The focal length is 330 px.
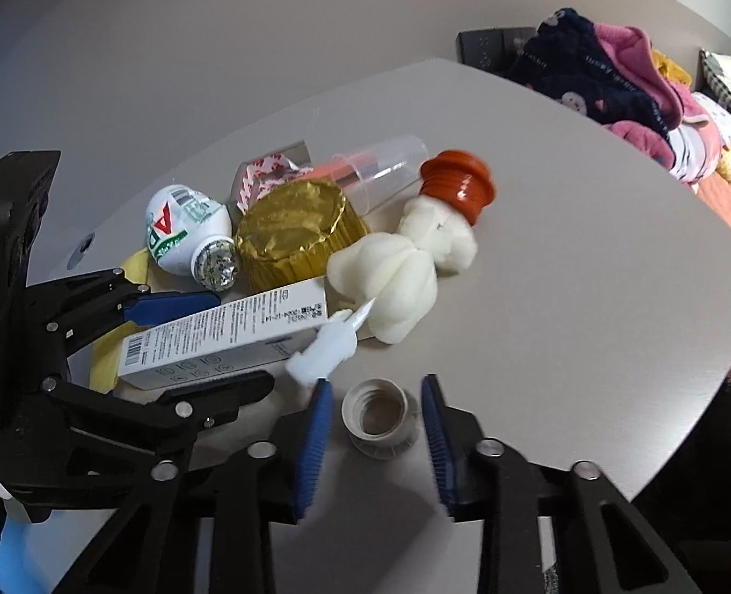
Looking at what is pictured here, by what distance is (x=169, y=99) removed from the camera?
0.984ft

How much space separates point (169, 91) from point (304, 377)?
40.1cm

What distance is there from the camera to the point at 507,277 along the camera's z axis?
16.1 cm

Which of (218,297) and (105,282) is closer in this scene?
(105,282)

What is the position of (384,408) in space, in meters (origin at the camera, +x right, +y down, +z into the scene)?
(0.007, 0.043, 0.123)

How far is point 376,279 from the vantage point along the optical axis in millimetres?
128

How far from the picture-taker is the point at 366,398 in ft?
0.397

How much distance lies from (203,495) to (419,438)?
0.301 ft

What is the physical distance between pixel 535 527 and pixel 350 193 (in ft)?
0.648

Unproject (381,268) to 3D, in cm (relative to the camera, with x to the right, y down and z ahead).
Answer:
(0.6, -1.1, 12.9)

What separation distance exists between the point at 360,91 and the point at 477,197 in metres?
0.289

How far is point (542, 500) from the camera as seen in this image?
5.9 centimetres

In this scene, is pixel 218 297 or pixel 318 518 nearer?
pixel 318 518

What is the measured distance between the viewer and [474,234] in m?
0.183

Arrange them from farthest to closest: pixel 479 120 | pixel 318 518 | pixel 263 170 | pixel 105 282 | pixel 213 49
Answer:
pixel 213 49, pixel 479 120, pixel 263 170, pixel 105 282, pixel 318 518

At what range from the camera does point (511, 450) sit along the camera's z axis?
0.073 meters

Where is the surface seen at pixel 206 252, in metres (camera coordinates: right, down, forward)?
(-0.090, -0.026, 0.171)

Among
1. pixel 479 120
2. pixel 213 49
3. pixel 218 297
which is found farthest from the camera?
pixel 213 49

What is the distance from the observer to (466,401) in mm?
132

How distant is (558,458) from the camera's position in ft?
0.350

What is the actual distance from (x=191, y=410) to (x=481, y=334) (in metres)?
0.132

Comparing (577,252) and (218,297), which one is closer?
(577,252)

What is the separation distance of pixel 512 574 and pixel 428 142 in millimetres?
279
